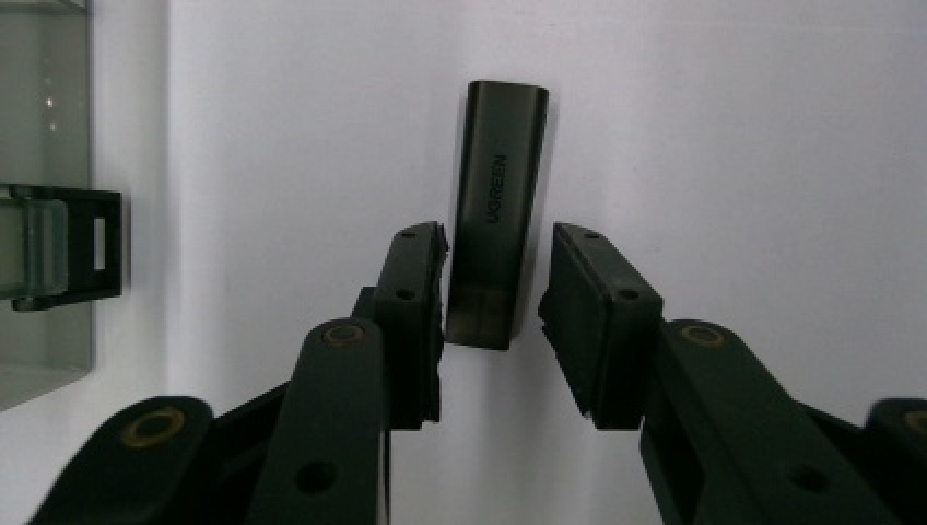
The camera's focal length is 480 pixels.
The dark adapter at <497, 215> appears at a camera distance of 11 centimetres.
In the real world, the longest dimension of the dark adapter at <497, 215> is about 6 centimetres.
